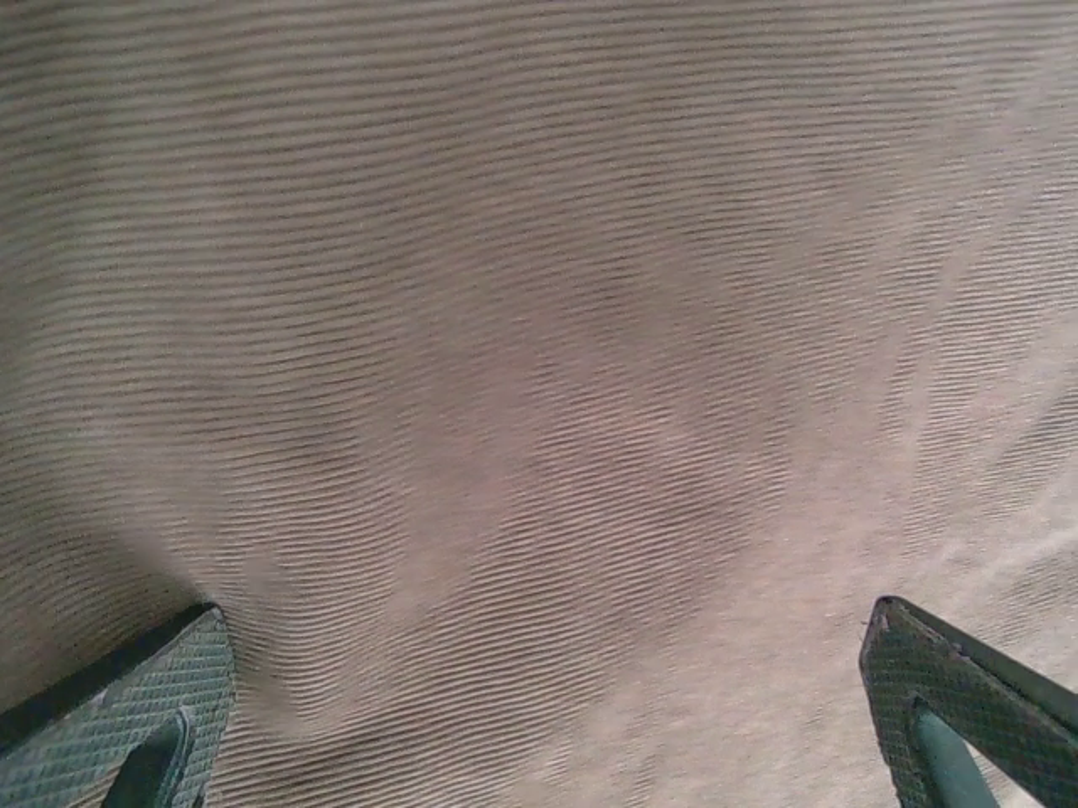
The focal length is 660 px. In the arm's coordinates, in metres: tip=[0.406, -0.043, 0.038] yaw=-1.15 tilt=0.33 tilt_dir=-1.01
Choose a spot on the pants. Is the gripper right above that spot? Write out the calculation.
Pants: at (539, 337)
Going straight down, the gripper lands at: (520, 580)
Error right in the picture ≈ 0.005 m
Error up in the picture ≈ 0.040 m
Picture right, in the arm's axes = (cos(yaw), sin(yaw)) = (cos(-1.15), sin(-1.15)) = (0.408, -0.913)
Picture up, in the arm's axes = (-sin(yaw), cos(yaw)) = (0.913, 0.408)
Move = error right * picture right + error up * picture up = 0.005 * (0.408, -0.913) + 0.040 * (0.913, 0.408) = (0.039, 0.012) m
Goal = tip + move = (0.406, -0.043) + (0.039, 0.012) = (0.445, -0.031) m
Distance to move = sqrt(0.039^2 + 0.012^2) = 0.041 m
Lined up (within 0.02 m)? 0.041 >= 0.02, so no
